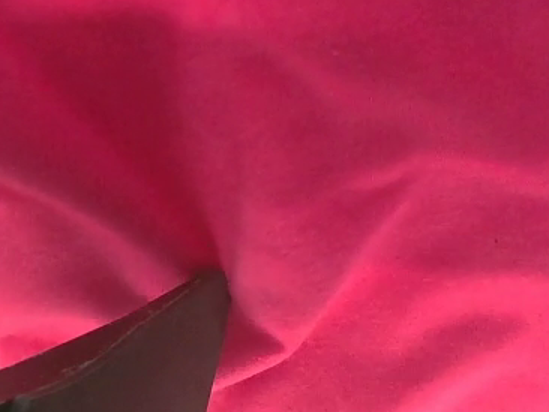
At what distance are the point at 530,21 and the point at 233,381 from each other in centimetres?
11.2

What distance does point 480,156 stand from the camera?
0.117m

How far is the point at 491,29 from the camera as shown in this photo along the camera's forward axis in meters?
0.105

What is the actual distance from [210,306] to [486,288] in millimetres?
68

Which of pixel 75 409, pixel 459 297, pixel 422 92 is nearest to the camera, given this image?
pixel 75 409

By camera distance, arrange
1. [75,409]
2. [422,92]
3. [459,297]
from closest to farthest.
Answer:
[75,409] → [422,92] → [459,297]

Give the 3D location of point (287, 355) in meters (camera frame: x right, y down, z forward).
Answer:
(0.004, 0.039, 0.152)

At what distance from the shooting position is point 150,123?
12.1 centimetres

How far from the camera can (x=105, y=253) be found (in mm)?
130

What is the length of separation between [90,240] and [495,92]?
88mm

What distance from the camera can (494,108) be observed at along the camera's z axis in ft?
0.366

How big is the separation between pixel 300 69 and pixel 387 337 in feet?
0.253

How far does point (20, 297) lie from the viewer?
133 mm

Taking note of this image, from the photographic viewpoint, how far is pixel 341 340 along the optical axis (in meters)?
0.153

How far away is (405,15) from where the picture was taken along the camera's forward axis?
0.103m

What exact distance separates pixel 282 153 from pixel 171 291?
37 mm

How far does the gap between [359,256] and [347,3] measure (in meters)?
0.055

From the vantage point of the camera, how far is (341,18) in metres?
0.104

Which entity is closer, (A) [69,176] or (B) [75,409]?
(B) [75,409]

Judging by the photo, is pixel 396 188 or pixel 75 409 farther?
pixel 396 188

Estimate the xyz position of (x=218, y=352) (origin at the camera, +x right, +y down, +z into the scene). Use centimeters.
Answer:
(-1.2, 3.5, 13.9)

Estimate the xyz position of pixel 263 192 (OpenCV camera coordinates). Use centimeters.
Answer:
(-0.1, -0.2, 12.1)

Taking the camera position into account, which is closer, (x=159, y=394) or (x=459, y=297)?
(x=159, y=394)
